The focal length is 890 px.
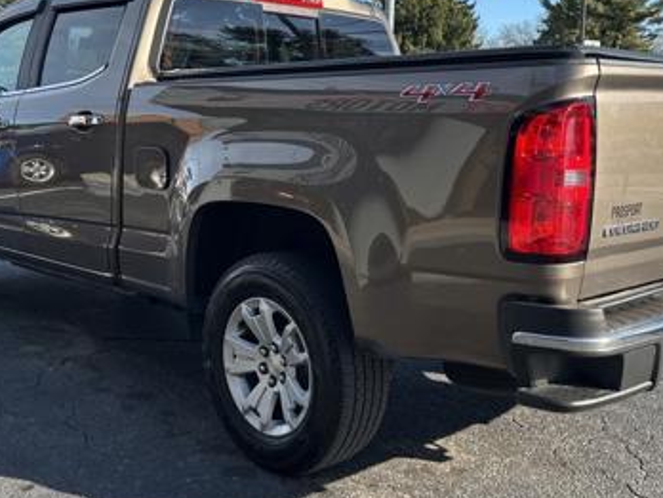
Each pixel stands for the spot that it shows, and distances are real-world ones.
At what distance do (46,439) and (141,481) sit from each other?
2.19ft

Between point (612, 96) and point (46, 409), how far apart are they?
10.00 ft

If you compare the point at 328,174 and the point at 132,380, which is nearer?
the point at 328,174

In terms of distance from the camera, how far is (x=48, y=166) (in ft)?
15.6

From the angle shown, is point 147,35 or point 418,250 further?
point 147,35

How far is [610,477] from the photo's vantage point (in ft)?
11.5

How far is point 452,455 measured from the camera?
3760mm

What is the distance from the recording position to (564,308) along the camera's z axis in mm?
2626

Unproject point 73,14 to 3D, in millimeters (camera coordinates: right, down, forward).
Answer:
(-1370, -1246, 4867)

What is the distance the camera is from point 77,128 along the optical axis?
446 centimetres

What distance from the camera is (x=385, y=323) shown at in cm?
302

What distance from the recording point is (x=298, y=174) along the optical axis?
326cm

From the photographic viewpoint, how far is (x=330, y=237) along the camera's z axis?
10.6 feet

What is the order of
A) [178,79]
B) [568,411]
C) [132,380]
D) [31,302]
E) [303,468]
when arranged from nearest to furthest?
[568,411], [303,468], [178,79], [132,380], [31,302]

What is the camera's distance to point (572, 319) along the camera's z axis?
102 inches

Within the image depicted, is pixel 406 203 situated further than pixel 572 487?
No

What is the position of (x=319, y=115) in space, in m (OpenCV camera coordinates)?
(-0.04, -0.47, 3.16)

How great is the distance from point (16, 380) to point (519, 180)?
3236mm

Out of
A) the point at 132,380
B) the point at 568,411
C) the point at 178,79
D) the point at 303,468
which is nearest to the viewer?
the point at 568,411

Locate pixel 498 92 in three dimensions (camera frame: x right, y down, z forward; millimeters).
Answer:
(500, -467, 2646)

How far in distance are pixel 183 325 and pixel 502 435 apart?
8.83ft

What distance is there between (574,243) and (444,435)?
1605 mm

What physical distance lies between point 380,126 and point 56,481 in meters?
1.91
